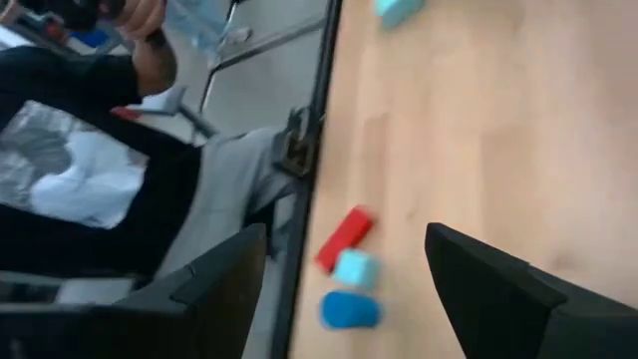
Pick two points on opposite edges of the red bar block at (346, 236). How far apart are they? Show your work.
True size ≈ 7.5 cm
Opposite edges: (321, 266), (368, 211)
Size in the image = √((368 - 321)² + (266 - 211)²) = 72 px
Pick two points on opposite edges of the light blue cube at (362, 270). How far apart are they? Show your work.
True size ≈ 4.4 cm
Opposite edges: (337, 262), (378, 276)
Size in the image = √((378 - 337)² + (276 - 262)²) = 43 px
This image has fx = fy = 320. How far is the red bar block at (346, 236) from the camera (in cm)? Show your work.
Depth = focal length · true size / size in the image = 320 · 7.5 / 72 = 33.3 cm
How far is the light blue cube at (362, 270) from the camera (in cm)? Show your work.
Depth = focal length · true size / size in the image = 320 · 4.4 / 43 = 32.7 cm
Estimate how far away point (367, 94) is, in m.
0.407
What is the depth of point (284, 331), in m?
0.346
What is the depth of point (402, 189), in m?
0.334
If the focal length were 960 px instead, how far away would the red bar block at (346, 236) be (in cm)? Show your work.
Depth = focal length · true size / size in the image = 960 · 7.5 / 72 = 100.0 cm
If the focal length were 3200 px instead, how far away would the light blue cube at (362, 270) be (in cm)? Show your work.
Depth = focal length · true size / size in the image = 3200 · 4.4 / 43 = 327.4 cm
